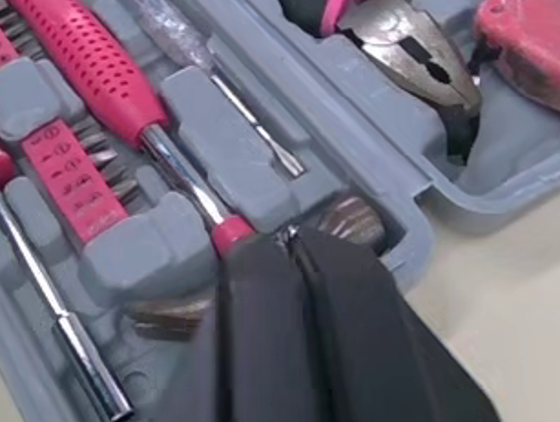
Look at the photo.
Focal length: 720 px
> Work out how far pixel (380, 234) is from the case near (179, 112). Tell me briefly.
Approximately 76 millimetres.
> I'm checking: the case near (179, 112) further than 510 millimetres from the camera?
no
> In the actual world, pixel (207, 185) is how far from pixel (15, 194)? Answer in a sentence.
They're about 60 millimetres apart.
